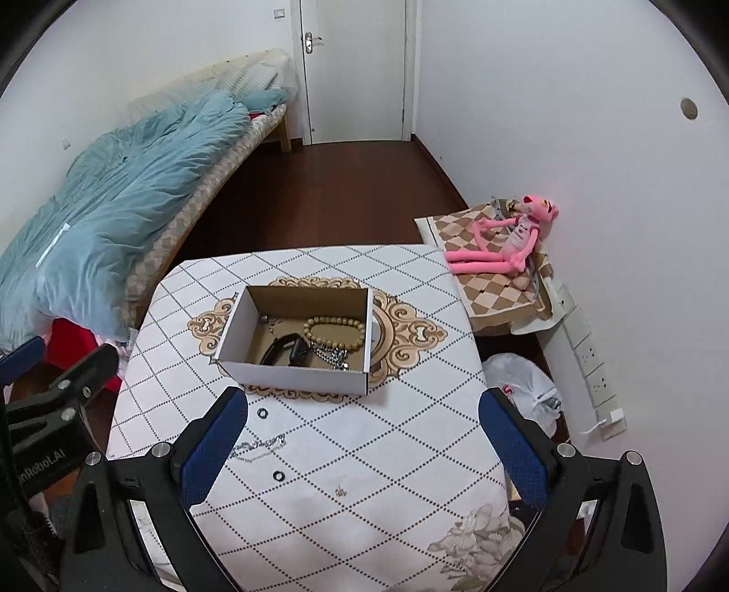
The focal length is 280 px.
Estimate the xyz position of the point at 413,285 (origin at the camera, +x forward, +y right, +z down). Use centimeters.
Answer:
(45.2, 8.3, -3.9)

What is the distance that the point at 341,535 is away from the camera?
23.0 cm

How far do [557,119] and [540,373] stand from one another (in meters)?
0.717

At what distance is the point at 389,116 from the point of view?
1.933 metres

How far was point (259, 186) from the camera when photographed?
63.61 inches

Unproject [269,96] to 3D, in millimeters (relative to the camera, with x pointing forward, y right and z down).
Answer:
(1388, -615, -1407)

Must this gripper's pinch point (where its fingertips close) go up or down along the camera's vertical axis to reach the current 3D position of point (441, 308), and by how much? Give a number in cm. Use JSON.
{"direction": "up", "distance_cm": 3.8}

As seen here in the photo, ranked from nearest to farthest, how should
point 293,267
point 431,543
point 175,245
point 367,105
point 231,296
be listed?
1. point 431,543
2. point 231,296
3. point 293,267
4. point 175,245
5. point 367,105

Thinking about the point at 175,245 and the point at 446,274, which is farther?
the point at 175,245

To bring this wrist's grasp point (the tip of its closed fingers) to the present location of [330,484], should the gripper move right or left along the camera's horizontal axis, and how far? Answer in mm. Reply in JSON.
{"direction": "left", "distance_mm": 37}

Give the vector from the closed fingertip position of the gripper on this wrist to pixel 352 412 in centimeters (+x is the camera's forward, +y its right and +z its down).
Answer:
(19.6, -1.3, 8.8)

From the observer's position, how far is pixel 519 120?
2.242 ft

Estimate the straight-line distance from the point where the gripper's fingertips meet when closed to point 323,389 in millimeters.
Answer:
212

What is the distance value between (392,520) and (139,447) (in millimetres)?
355

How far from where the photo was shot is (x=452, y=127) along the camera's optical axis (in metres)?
1.277

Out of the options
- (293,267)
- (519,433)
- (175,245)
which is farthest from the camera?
(175,245)

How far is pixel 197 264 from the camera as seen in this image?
499 mm

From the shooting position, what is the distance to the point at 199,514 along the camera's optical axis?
0.228 metres

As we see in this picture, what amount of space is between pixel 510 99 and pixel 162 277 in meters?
1.255

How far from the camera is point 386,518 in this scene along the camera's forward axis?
0.797ft

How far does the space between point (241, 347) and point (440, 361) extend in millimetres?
269

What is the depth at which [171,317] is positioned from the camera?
0.416 meters

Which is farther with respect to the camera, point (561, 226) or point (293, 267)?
point (561, 226)

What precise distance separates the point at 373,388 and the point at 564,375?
2.105 feet

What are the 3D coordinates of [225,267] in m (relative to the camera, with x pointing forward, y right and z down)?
(0.489, -0.262, -0.079)

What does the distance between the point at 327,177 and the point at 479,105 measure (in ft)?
3.421

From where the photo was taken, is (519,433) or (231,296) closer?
(519,433)
